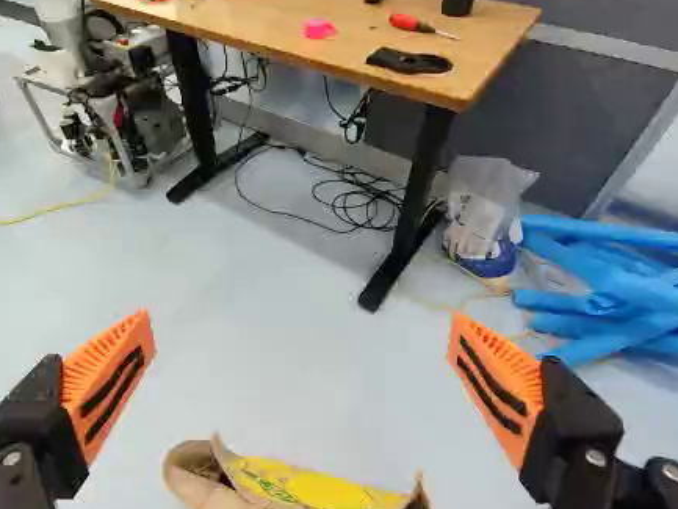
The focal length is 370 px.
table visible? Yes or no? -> yes
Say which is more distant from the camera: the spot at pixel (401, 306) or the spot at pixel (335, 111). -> the spot at pixel (335, 111)
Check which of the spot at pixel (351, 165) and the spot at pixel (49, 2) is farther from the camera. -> the spot at pixel (351, 165)
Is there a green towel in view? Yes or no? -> no
